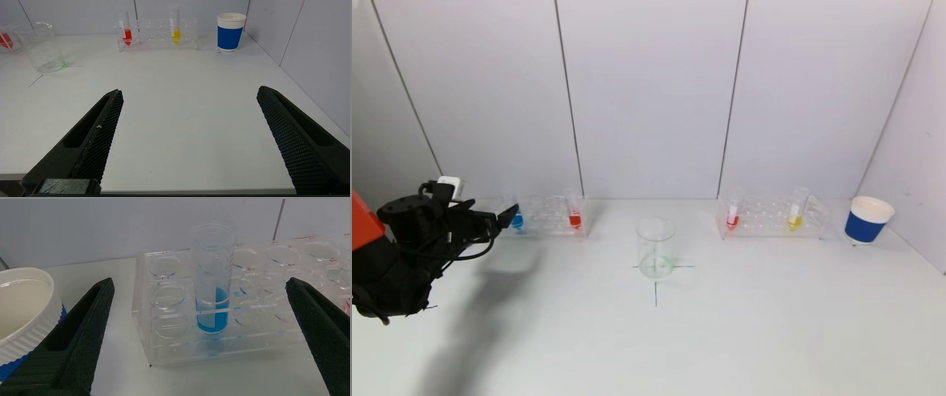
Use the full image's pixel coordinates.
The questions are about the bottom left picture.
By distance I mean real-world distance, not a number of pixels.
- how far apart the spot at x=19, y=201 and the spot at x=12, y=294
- That's roughly 14.5 centimetres.
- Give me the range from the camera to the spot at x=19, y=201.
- It's roughly 27.3 centimetres from the lens.
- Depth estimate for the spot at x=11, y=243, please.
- Approximately 31.6 centimetres.
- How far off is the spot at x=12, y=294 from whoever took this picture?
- The spot at x=12, y=294 sits about 20.0 centimetres away.
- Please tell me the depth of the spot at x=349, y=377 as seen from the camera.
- I'd estimate 7.2 centimetres.
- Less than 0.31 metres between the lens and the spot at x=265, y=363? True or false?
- true
